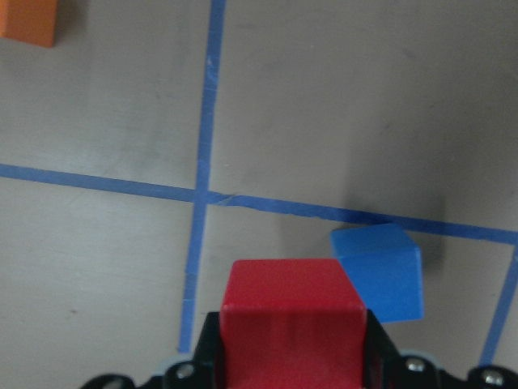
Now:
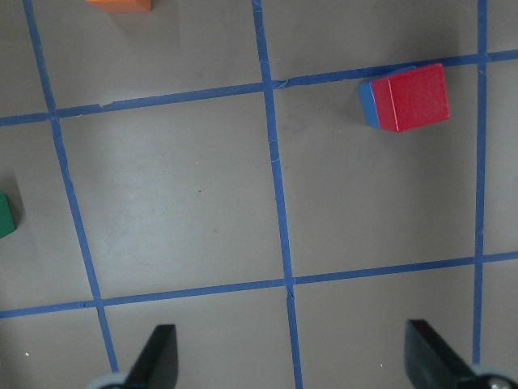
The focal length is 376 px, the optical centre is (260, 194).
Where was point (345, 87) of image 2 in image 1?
[312, 228]
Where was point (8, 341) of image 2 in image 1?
out of view
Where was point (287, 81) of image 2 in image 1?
[231, 198]
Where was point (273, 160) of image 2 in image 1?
[187, 299]
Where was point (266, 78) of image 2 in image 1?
[202, 185]
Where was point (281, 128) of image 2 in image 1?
[207, 259]
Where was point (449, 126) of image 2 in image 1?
[448, 319]
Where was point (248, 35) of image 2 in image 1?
[187, 119]
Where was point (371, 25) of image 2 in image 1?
[372, 153]
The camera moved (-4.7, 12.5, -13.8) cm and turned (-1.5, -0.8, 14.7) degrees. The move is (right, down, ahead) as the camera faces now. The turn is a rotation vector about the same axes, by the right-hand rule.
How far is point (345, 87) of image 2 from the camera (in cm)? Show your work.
Match in image 1: (312, 228)
Lens distortion: small
Corrected for the turn = (312, 228) rotated by (1.5, 0.8, -14.7) degrees = (323, 203)
Parallax in y = 203 − 87 = 116 px
Pixels from centre = 203 − 194 = 9 px
Depth = (focal length × move down − pixels from centre × move ahead) / parallax = (376 × 12.5 − 9 × (-13.8)) / 116 = (4700 − (-124.2)) / 116 = 4824.2 / 116 = 41.6 cm
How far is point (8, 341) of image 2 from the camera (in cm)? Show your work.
Match in image 1: out of view, so can't triangulate
Depth ≈ 49.7 cm
